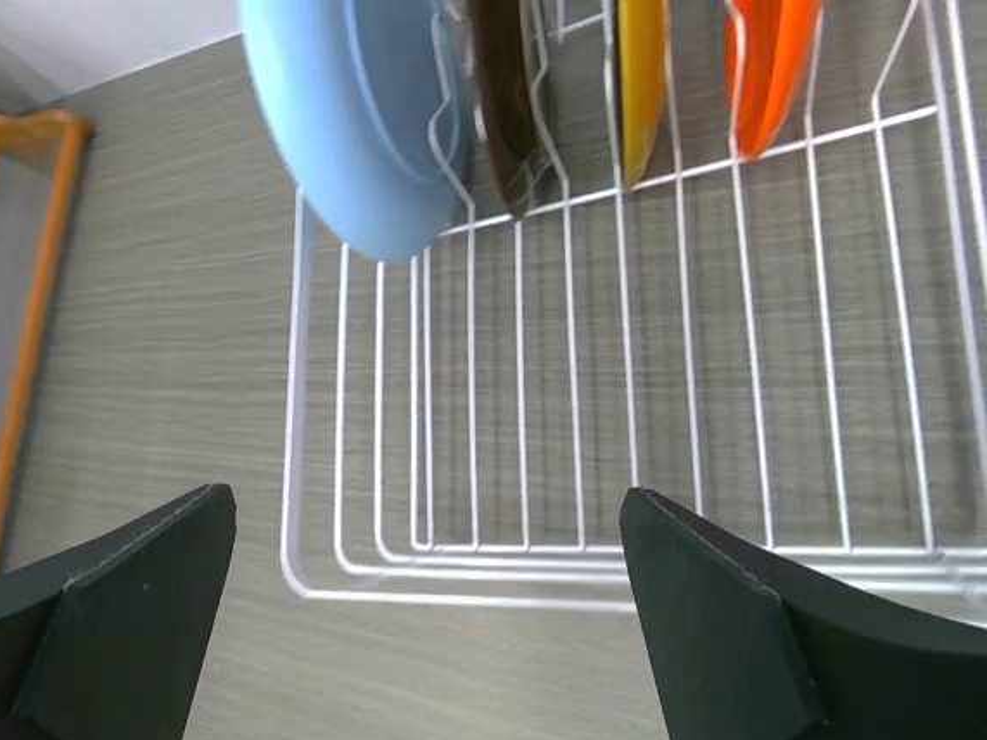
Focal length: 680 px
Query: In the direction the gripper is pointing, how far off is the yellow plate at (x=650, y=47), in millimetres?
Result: 202 millimetres
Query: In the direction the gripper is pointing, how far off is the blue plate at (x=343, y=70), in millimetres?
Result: 213 millimetres
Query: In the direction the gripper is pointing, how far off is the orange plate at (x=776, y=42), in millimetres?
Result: 202 millimetres
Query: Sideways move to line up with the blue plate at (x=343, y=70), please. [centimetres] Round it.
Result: Left by 4 centimetres
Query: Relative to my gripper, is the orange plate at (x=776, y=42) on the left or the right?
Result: Right
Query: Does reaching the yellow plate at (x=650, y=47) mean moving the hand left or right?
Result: Right
